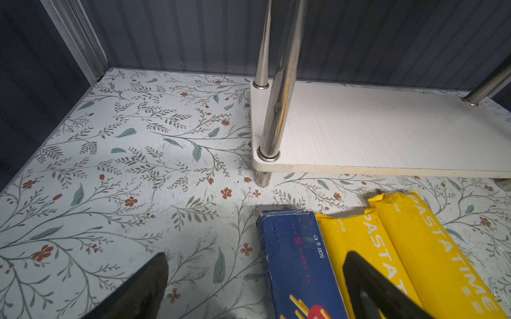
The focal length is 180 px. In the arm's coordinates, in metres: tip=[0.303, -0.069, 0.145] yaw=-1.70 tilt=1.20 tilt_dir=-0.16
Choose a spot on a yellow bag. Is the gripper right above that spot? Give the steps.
Yellow bag: at (453, 293)
Where the gripper would land: (243, 298)
Offset right in the picture ≈ 0.225 m
Offset up in the picture ≈ 0.002 m
Picture right, in the arm's axes = (cos(yaw), sin(yaw)) = (cos(-1.70), sin(-1.70)) = (-0.129, -0.992)
Picture up, in the arm's axes = (-sin(yaw), cos(yaw)) = (0.992, -0.129)
Move = offset right × picture right + offset up × picture up = 0.225 × (-0.129, -0.992) + 0.002 × (0.992, -0.129) = (-0.027, -0.223) m
New position = tip + move = (0.303, -0.069) + (-0.027, -0.223) = (0.276, -0.292) m
Length of the move = √((-0.027)² + (-0.223)²) = 0.225 m
Lined up (within 0.02 m)? 0.225 ≥ 0.02, so no
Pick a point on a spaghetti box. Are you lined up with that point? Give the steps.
Spaghetti box: at (306, 293)
Where the gripper would land: (243, 298)
Offset right in the picture ≈ 0.058 m
Offset up in the picture ≈ 0.001 m
Picture right, in the arm's axes = (cos(yaw), sin(yaw)) = (cos(-1.70), sin(-1.70)) = (-0.129, -0.992)
Picture up, in the arm's axes = (-sin(yaw), cos(yaw)) = (0.992, -0.129)
Move = offset right × picture right + offset up × picture up = 0.058 × (-0.129, -0.992) + 0.001 × (0.992, -0.129) = (-0.006, -0.058) m
New position = tip + move = (0.303, -0.069) + (-0.006, -0.058) = (0.297, -0.127) m
Length of the move = √((-0.006)² + (-0.058)²) = 0.058 m
Lined up (within 0.02 m)? 0.058 ≥ 0.02, so no
